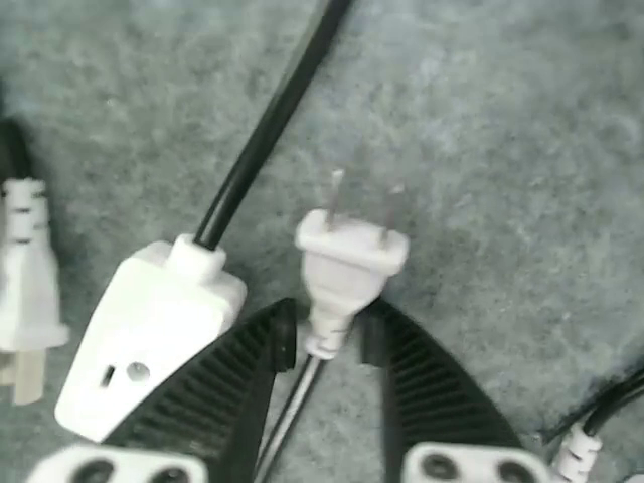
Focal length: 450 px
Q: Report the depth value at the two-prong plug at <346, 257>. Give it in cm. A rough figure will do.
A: 10 cm
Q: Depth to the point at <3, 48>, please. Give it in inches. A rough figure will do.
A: 4 in
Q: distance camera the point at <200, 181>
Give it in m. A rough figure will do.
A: 0.10 m
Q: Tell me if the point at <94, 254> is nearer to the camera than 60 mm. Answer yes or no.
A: No
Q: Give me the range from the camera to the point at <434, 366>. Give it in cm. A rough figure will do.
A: 10 cm
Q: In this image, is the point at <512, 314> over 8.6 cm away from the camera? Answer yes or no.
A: Yes
